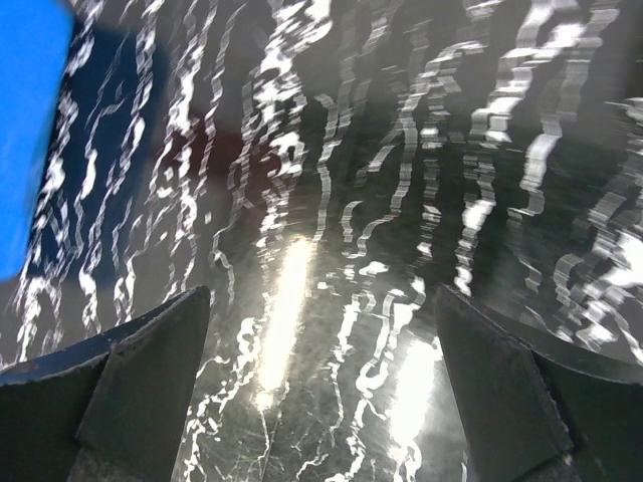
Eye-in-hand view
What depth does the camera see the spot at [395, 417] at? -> ~36.6cm
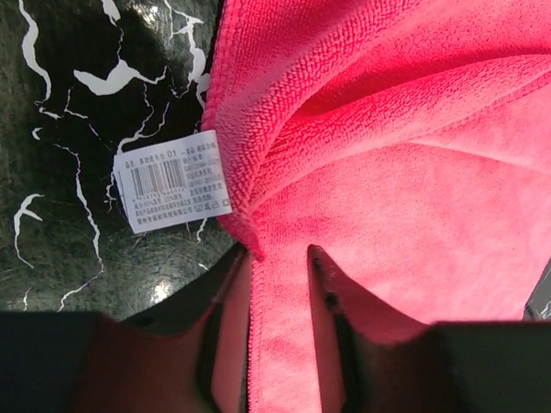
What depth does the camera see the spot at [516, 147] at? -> ~20.2cm
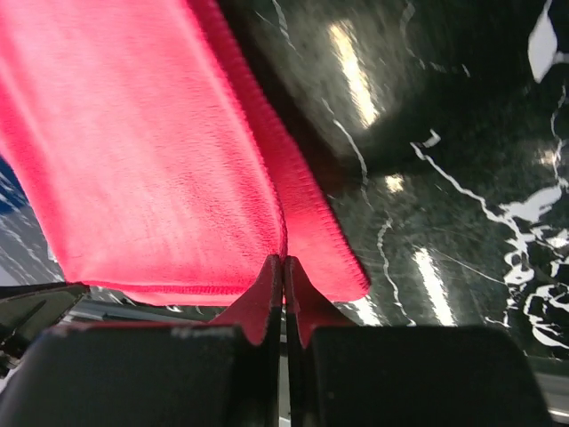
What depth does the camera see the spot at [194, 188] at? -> ~19.6cm
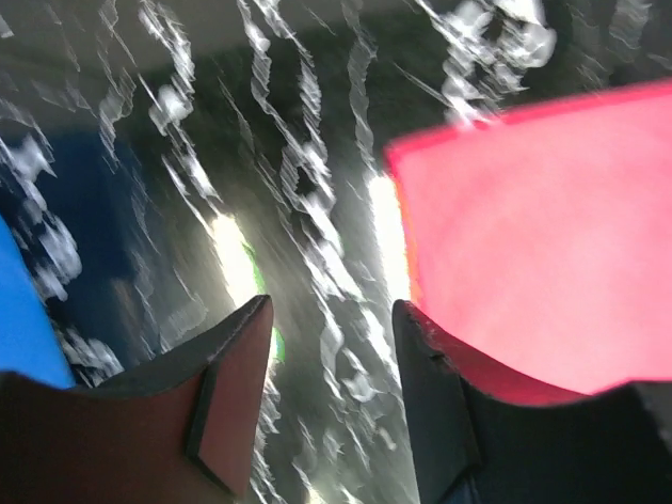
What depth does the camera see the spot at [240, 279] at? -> ~24.8cm
